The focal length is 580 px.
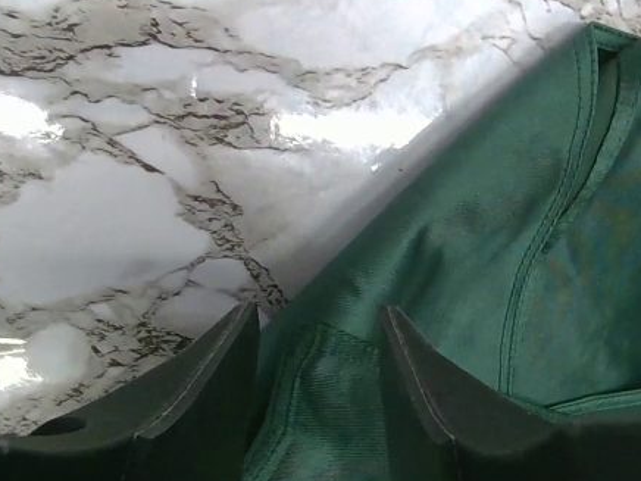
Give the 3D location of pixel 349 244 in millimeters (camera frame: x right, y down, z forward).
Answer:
(9, 1, 177)

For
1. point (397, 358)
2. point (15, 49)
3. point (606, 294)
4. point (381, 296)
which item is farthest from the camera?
point (606, 294)

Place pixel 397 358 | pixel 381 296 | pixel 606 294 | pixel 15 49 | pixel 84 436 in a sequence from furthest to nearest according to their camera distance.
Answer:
pixel 606 294 → pixel 381 296 → pixel 15 49 → pixel 397 358 → pixel 84 436

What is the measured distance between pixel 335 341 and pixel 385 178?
2.24 inches

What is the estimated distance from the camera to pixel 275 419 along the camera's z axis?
0.157 m

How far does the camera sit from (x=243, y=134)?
170 mm

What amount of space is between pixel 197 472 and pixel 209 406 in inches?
0.42

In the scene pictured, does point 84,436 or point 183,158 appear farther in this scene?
point 183,158

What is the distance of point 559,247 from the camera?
0.709 feet

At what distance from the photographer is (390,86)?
182 mm

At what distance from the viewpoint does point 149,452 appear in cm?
6.6

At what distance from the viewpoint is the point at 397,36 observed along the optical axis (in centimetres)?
17.9

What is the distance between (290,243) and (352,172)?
0.030 meters

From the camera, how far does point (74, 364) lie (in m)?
0.168

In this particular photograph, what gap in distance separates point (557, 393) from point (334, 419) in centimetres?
11.7

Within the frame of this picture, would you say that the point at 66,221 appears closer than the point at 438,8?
Yes

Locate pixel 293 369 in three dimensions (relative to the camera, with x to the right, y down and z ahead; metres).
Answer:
(-0.007, 0.036, 0.160)

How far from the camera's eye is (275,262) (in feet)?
0.596

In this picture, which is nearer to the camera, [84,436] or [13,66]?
[84,436]

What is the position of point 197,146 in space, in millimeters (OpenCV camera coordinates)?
(-35, -27, 167)

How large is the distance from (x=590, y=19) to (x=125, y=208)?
0.560ft

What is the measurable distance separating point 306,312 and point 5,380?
0.086 m

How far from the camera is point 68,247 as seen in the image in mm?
161
